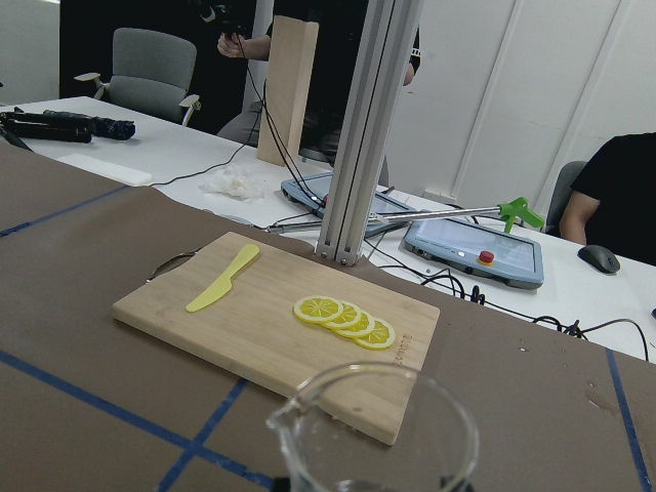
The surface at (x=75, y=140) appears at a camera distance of 1.2 m.
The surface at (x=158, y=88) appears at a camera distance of 2.5 m.
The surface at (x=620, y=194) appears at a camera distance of 1.5 m.
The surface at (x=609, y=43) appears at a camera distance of 2.1 m.
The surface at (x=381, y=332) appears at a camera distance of 0.6 m.
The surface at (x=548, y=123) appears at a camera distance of 2.3 m.
